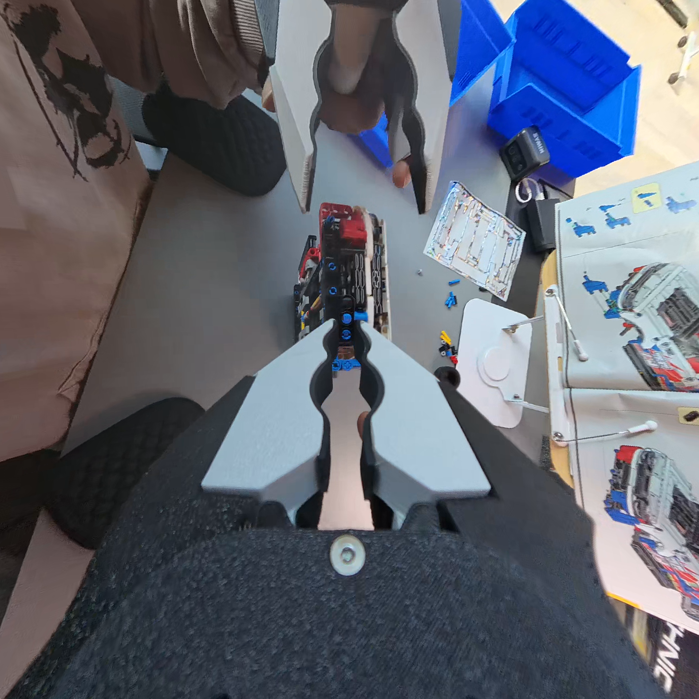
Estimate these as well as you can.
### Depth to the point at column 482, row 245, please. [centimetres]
around 57.0 centimeters

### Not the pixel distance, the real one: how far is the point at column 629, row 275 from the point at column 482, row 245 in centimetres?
around 26.6 centimeters

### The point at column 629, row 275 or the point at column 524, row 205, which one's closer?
the point at column 629, row 275

